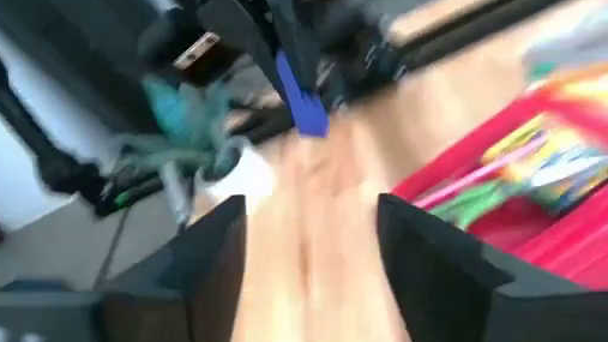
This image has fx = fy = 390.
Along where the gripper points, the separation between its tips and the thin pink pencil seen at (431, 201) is 26.3 cm.
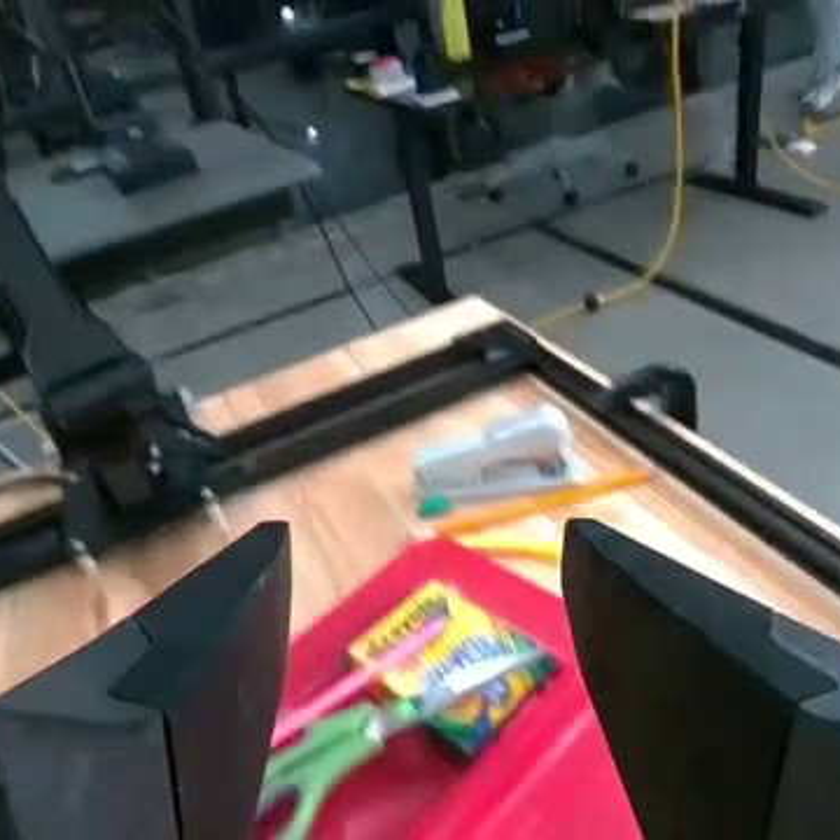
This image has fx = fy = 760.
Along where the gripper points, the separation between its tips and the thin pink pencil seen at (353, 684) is 23.9 cm.
